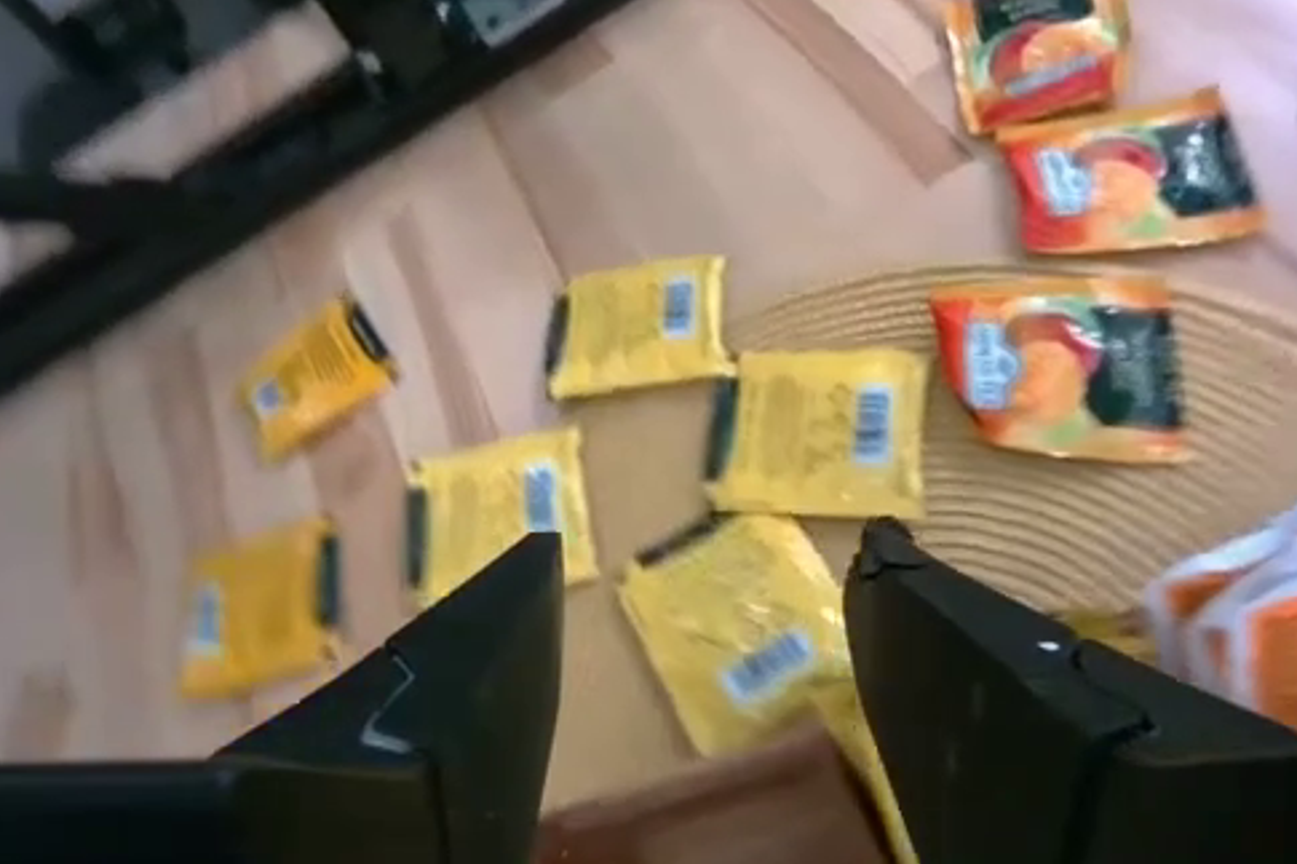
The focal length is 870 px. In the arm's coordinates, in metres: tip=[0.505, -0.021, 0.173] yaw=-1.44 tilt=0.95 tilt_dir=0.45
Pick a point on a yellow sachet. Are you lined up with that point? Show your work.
Yellow sachet: at (816, 413)
Spot straight below the gripper: (917, 777)
Error right in the image ≈ -0.014 m
Error up in the image ≈ 0.120 m
Image right, in the arm's axes = (cos(yaw), sin(yaw)) = (cos(-1.44), sin(-1.44)) = (0.130, -0.991)
Image up, in the arm's axes = (-sin(yaw), cos(yaw)) = (0.991, 0.130)
Move = error right * image right + error up * image up = -0.014 * (0.130, -0.991) + 0.120 * (0.991, 0.130) = (0.117, 0.029) m
Target = tip + move = (0.505, -0.021) + (0.117, 0.029) = (0.622, 0.008) m
Length of the move = sqrt(0.117^2 + 0.029^2) = 0.121 m
Lined up (within 0.02 m)? 0.121 >= 0.02, so no
